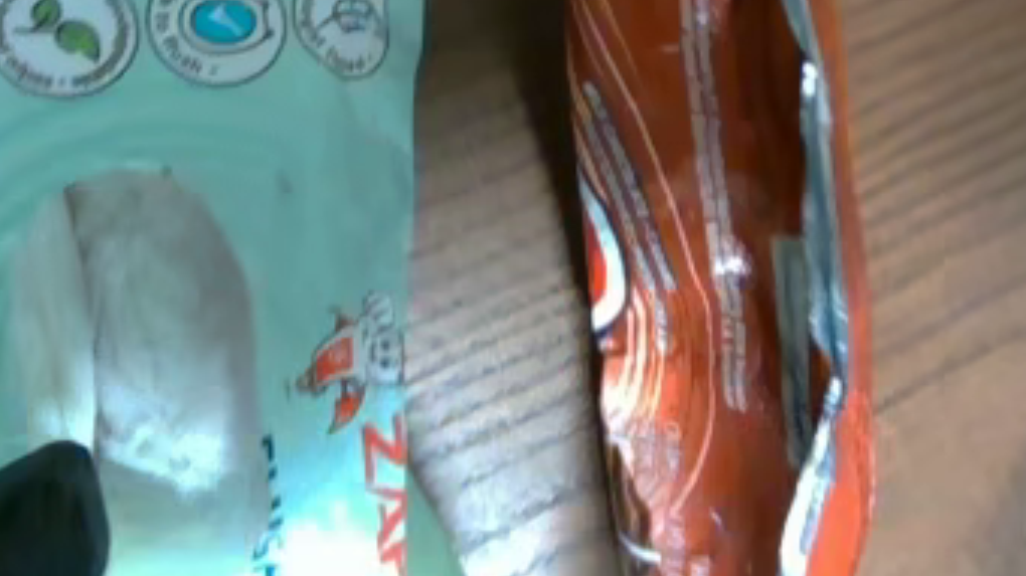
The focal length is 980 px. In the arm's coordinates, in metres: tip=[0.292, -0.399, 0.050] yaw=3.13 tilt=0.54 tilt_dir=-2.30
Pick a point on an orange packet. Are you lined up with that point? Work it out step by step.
Orange packet: at (710, 67)
Spot straight below the gripper: (426, 368)
Error right in the image ≈ 0.030 m
Error up in the image ≈ 0.043 m
Image right, in the arm's axes = (cos(yaw), sin(yaw)) = (cos(3.13), sin(3.13)) = (-1.000, 0.012)
Image up, in the arm's axes = (-sin(yaw), cos(yaw)) = (-0.012, -1.000)
Move = error right × image right + error up × image up = 0.030 × (-1.000, 0.012) + 0.043 × (-0.012, -1.000) = (-0.031, -0.043) m
New position = tip + move = (0.292, -0.399) + (-0.031, -0.043) = (0.261, -0.442) m
Length of the move = √((-0.031)² + (-0.043)²) = 0.053 m
Lined up (within 0.02 m)? 0.053 ≥ 0.02, so no
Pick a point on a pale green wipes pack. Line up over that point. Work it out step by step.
Pale green wipes pack: at (58, 7)
Spot straight below the gripper: (426, 368)
Error right in the image ≈ -0.045 m
Error up in the image ≈ 0.047 m
Image right, in the arm's axes = (cos(yaw), sin(yaw)) = (cos(3.13), sin(3.13)) = (-1.000, 0.012)
Image up, in the arm's axes = (-sin(yaw), cos(yaw)) = (-0.012, -1.000)
Move = error right × image right + error up × image up = -0.045 × (-1.000, 0.012) + 0.047 × (-0.012, -1.000) = (0.044, -0.048) m
New position = tip + move = (0.292, -0.399) + (0.044, -0.048) = (0.336, -0.447) m
Length of the move = √(0.044² + (-0.048)²) = 0.065 m
Lined up before moving (within 0.02 m)? 0.065 ≥ 0.02, so no
